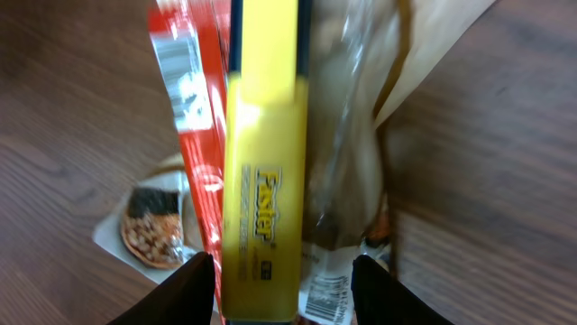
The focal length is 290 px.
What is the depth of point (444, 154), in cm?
11.3
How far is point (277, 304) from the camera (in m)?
0.090
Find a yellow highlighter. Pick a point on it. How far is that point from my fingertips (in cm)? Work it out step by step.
Where the fingertips would meet: at (285, 268), depth ≈ 9.5 cm
Yellow highlighter: at (269, 23), depth ≈ 8.2 cm
Ahead = object depth − fingertip depth = 8.2 − 9.5 = -1.3 cm
Right of the fingertips ≈ -0.5 cm
Down from the fingertips ≈ -7.4 cm
Total distance = √(ahead² + right² + down²) = √((-1.3)² + (-0.5)² + (-7.4)²) = 7.5 cm
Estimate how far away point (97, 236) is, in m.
0.121
